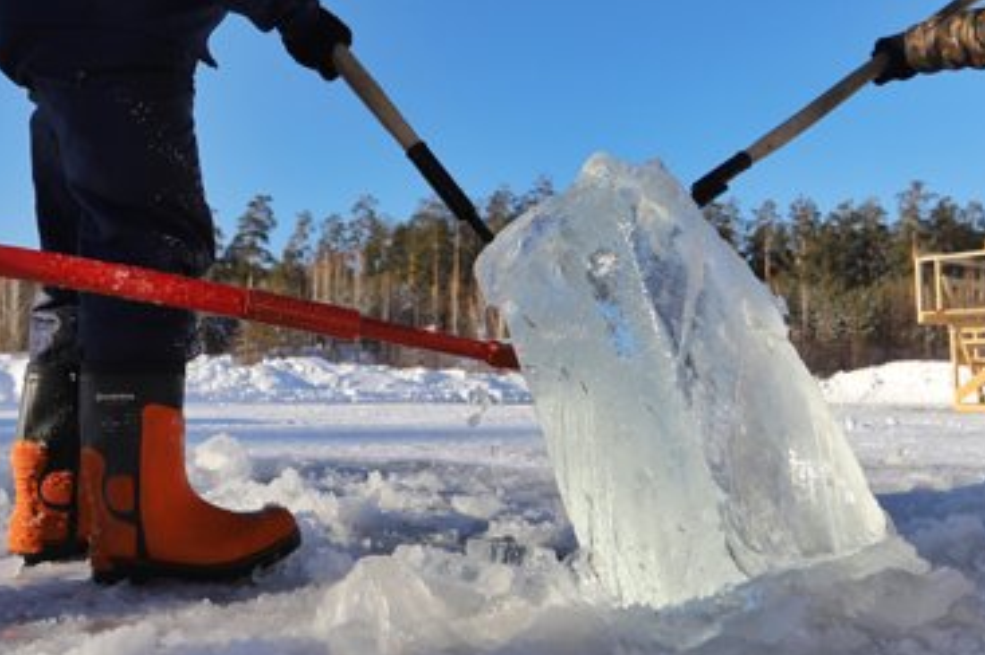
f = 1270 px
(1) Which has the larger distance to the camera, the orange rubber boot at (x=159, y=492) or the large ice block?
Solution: the orange rubber boot
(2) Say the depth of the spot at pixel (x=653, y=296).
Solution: 1.48 metres
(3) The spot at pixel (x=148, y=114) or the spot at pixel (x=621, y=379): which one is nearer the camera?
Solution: the spot at pixel (x=621, y=379)
